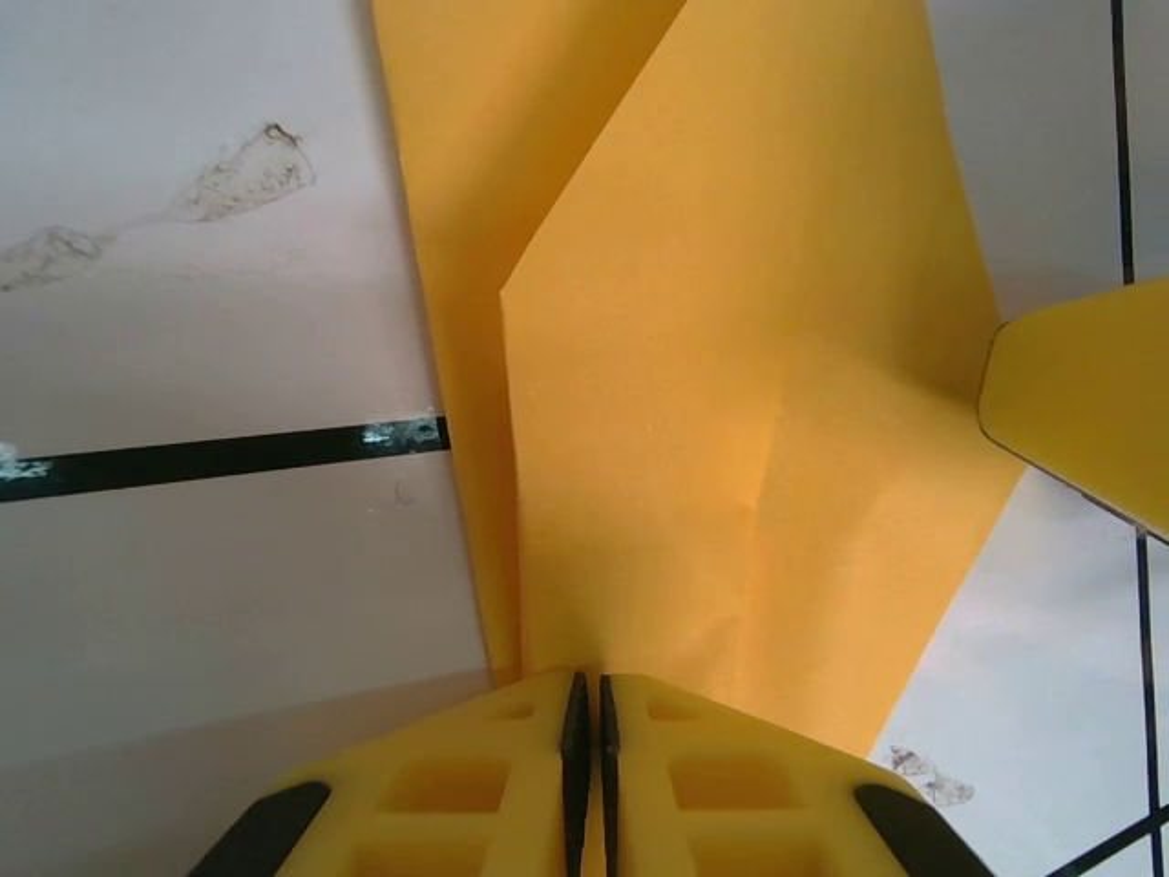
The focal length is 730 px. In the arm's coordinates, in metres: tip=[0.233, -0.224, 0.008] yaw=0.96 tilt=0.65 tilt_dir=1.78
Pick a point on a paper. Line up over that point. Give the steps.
Paper: pixel (757, 488)
Spot straight below the gripper: (584, 700)
Gap right in the picture ≈ 0.023 m
Gap up in the picture ≈ 0.028 m
Picture right, in the arm's axes = (cos(yaw), sin(yaw)) = (cos(0.96), sin(0.96)) = (0.574, 0.819)
Picture up, in the arm's axes = (-sin(yaw), cos(yaw)) = (-0.819, 0.574)
Move = gap right × picture right + gap up × picture up = 0.023 × (0.574, 0.819) + 0.028 × (-0.819, 0.574) = (-0.010, 0.035) m
New position = tip + move = (0.233, -0.224) + (-0.010, 0.035) = (0.223, -0.189) m
Length of the move = √((-0.010)² + 0.035²) = 0.036 m
Lined up before moving (within 0.02 m)? 0.036 ≥ 0.02, so no
